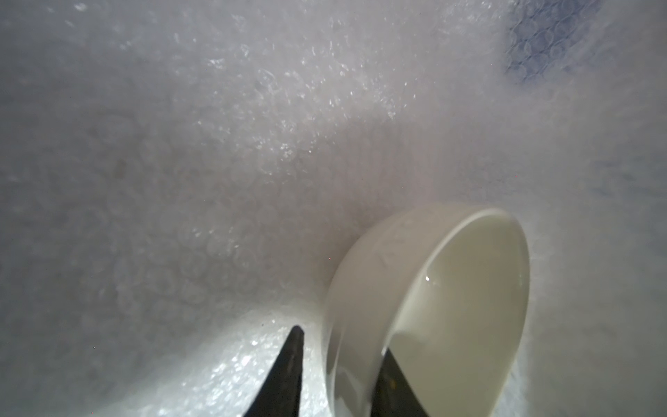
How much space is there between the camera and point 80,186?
0.230ft

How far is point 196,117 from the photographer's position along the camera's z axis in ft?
0.277

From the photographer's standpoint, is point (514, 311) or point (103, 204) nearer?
point (103, 204)

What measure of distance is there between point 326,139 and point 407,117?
63 millimetres

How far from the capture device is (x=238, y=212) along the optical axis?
9.7 cm

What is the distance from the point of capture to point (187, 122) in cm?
8.3

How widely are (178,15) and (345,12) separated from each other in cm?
7.4

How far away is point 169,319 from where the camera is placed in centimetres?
8.8

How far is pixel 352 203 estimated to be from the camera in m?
0.130

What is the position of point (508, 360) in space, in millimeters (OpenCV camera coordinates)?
(100, 83, 132)

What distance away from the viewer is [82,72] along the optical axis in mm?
67

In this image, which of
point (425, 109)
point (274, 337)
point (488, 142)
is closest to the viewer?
point (274, 337)

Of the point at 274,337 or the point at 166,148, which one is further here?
the point at 274,337

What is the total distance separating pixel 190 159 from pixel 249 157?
0.82 inches

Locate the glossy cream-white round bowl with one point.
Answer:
(468, 306)

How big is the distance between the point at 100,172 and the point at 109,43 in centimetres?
3.6

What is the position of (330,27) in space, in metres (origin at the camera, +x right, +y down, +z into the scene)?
(-0.001, -0.078, 0.110)

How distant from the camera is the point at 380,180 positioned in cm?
14.0
